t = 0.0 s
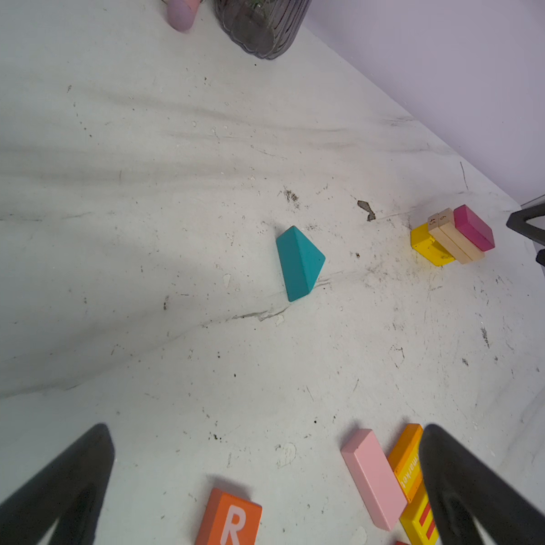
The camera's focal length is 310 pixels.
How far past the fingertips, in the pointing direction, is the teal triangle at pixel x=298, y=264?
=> 17.4 cm.
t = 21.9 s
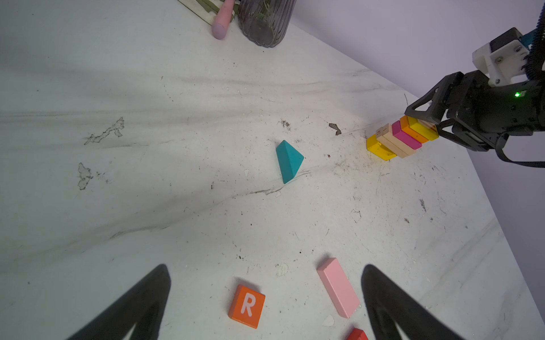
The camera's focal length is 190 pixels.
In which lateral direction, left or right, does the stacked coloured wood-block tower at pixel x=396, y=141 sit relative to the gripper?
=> Right.
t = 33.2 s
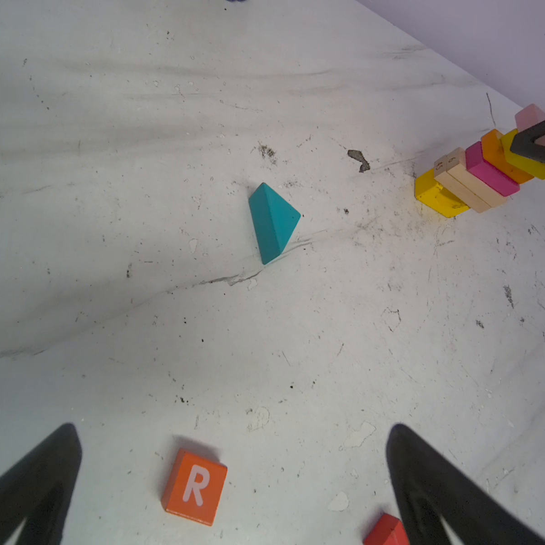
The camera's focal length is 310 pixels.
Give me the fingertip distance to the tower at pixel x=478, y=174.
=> 36.6 cm.
